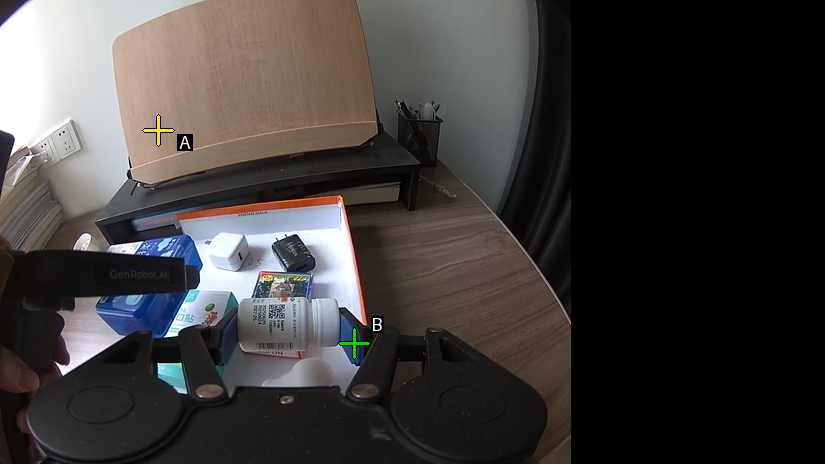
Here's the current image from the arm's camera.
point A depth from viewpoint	339 mm
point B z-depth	101 mm
